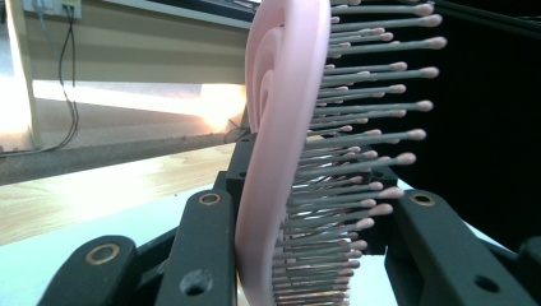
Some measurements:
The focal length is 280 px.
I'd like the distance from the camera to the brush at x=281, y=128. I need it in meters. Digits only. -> 0.056
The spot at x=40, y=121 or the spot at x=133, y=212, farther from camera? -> spot at x=40, y=121
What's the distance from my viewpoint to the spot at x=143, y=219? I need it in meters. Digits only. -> 0.289
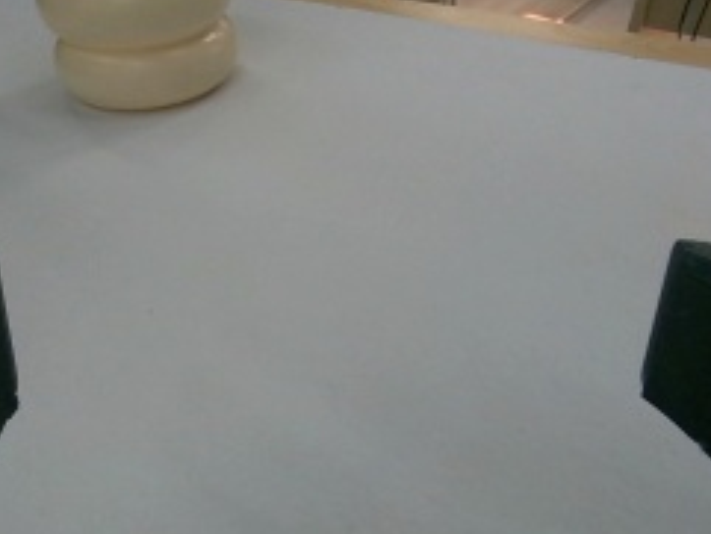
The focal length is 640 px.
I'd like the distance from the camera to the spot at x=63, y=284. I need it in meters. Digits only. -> 0.223
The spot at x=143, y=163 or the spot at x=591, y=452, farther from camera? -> spot at x=143, y=163
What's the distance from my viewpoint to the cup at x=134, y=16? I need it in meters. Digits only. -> 0.301
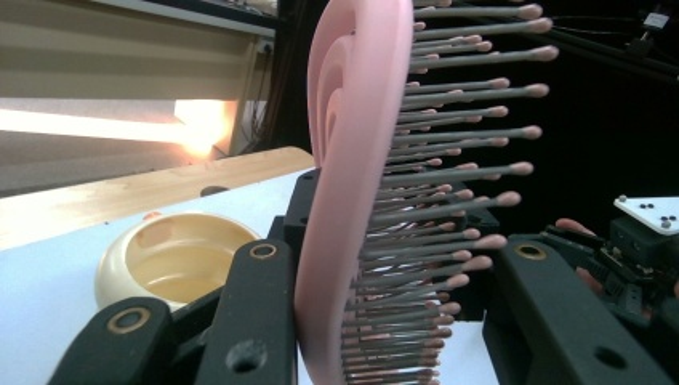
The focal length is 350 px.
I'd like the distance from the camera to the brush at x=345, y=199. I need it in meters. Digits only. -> 0.058
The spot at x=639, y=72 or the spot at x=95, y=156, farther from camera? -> spot at x=95, y=156
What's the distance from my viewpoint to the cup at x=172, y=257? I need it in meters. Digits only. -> 0.245
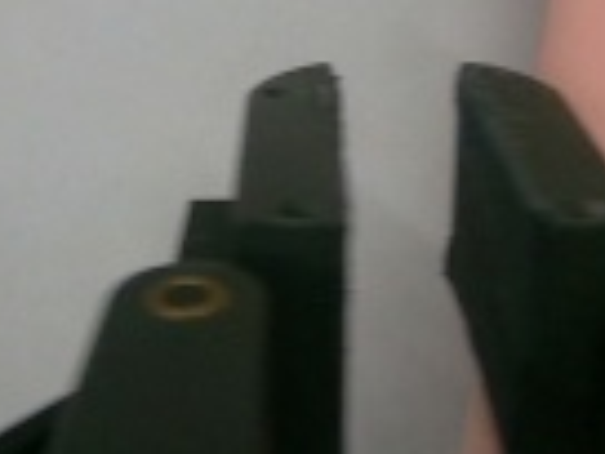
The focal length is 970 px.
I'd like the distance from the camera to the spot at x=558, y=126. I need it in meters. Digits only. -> 0.094
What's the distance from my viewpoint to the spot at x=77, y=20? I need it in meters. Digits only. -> 0.155
